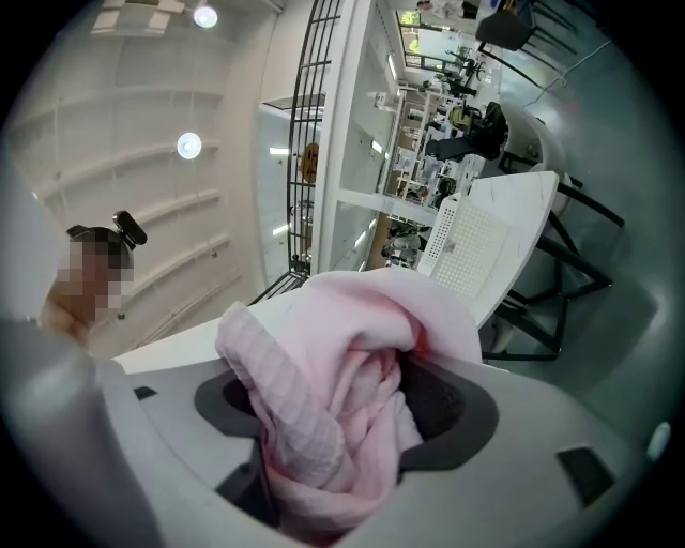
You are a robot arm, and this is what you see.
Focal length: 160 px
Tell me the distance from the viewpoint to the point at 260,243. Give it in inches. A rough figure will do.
The camera is 188 inches from the point at 260,243.
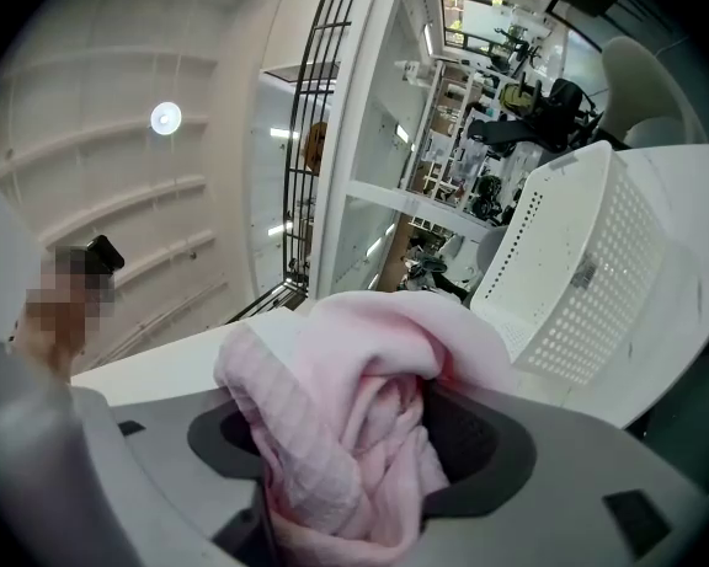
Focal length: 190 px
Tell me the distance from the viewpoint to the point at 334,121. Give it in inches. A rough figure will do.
The camera is 84 inches from the point at 334,121.
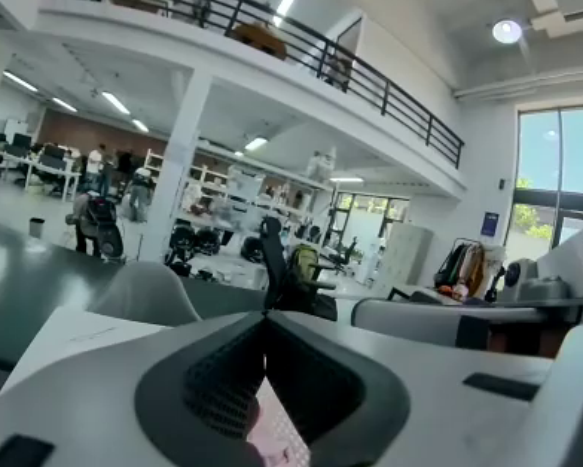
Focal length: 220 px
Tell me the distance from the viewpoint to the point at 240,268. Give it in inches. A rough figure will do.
The camera is 122 inches from the point at 240,268.
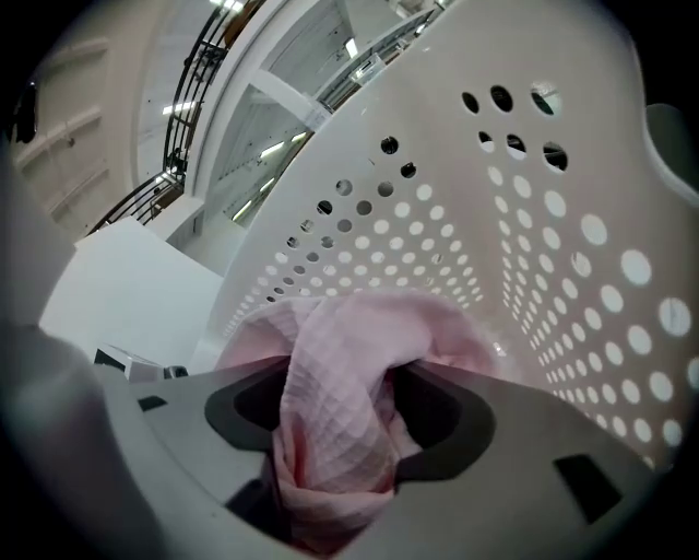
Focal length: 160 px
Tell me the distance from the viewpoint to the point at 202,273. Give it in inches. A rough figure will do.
The camera is 39 inches from the point at 202,273.
